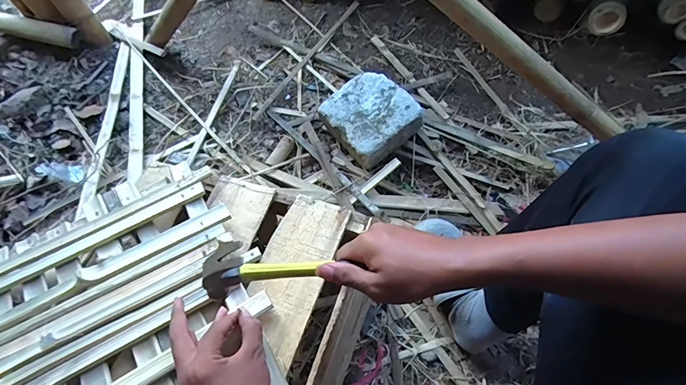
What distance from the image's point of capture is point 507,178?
93.3cm

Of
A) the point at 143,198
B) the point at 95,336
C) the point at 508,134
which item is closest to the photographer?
the point at 95,336

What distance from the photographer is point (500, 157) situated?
3.099ft

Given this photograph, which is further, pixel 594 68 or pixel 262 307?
pixel 594 68

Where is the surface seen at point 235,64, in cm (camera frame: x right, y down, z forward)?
(-31.8, -37.6, 112.8)

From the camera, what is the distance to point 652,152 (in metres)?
0.41

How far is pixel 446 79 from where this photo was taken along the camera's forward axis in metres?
1.10

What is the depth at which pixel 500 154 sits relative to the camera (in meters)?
0.94

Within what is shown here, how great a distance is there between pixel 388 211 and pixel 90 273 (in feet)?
1.97

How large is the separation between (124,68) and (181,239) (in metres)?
0.84

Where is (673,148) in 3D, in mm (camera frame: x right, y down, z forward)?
(345, -46, 399)

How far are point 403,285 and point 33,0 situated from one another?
128.1cm

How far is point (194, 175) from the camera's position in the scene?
553 millimetres

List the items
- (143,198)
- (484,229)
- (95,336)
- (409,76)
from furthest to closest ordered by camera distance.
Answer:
(409,76) > (484,229) > (143,198) > (95,336)

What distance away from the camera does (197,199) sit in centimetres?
54.3

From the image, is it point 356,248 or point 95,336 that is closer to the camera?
point 356,248

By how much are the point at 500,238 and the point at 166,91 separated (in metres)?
1.05

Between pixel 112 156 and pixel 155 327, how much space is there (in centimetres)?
71.2

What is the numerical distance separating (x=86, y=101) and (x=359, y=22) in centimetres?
83.5

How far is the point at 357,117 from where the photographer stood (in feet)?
3.03

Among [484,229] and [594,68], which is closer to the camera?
[484,229]

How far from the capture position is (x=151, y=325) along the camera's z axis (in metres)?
0.47

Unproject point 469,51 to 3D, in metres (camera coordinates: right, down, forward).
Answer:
(0.375, -0.416, 1.130)
